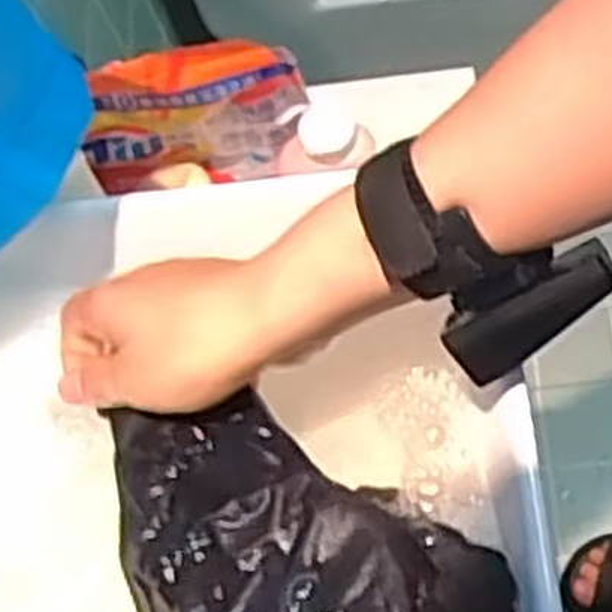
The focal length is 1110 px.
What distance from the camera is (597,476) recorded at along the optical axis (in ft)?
4.27

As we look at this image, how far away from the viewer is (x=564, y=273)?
409mm

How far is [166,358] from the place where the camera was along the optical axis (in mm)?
436

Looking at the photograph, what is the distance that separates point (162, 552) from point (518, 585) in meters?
0.14

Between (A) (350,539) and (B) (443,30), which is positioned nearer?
(A) (350,539)

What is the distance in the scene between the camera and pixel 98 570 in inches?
19.81

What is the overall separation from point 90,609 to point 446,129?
26.3 centimetres

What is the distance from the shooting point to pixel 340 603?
0.41m

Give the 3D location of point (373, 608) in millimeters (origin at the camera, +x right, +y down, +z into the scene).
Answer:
(25, 107, 406)

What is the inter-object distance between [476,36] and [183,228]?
74.0cm

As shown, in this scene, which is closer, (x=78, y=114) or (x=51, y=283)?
(x=78, y=114)

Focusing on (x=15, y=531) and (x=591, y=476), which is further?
(x=591, y=476)

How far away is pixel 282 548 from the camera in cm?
43.1

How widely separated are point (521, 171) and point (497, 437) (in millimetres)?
149

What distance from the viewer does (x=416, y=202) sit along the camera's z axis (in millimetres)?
380

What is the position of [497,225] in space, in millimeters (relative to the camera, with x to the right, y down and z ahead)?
(65, -28, 375)

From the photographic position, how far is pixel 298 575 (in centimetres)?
42.0

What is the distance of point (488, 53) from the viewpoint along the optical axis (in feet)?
3.90

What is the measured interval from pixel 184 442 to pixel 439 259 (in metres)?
0.15

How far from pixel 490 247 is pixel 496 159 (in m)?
0.03

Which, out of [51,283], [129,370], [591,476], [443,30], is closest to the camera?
[129,370]

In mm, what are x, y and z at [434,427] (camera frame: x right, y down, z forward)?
(58, 54, 496)

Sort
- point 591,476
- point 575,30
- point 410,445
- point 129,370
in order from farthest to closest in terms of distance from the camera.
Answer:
point 591,476, point 410,445, point 129,370, point 575,30
